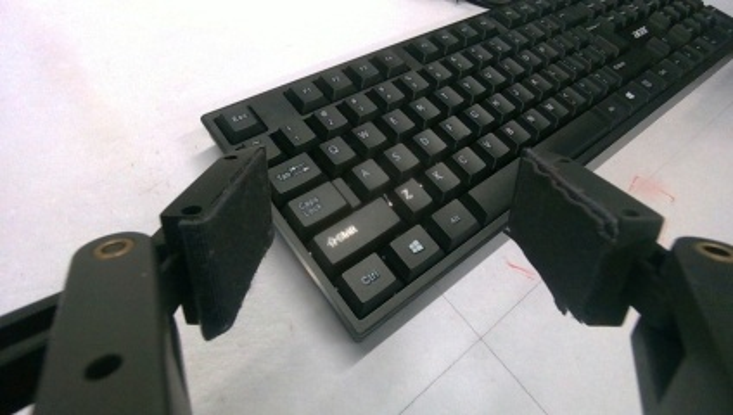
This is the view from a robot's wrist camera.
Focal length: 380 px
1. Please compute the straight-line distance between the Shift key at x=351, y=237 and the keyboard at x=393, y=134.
Approximately 6.3 cm.
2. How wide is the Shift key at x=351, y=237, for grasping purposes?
Looks like 1.6 cm.
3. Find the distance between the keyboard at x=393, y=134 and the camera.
The depth is 18.7 cm.
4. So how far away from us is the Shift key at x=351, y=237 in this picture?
About 15.2 cm from the camera.
